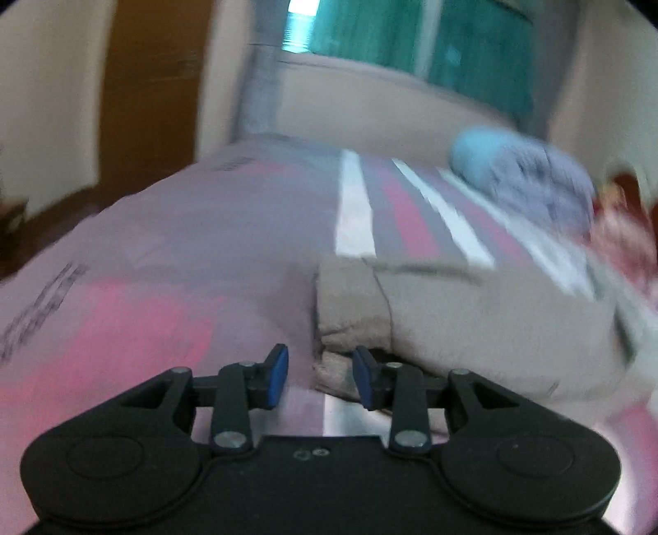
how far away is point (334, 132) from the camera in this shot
1.62m
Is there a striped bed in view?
Yes
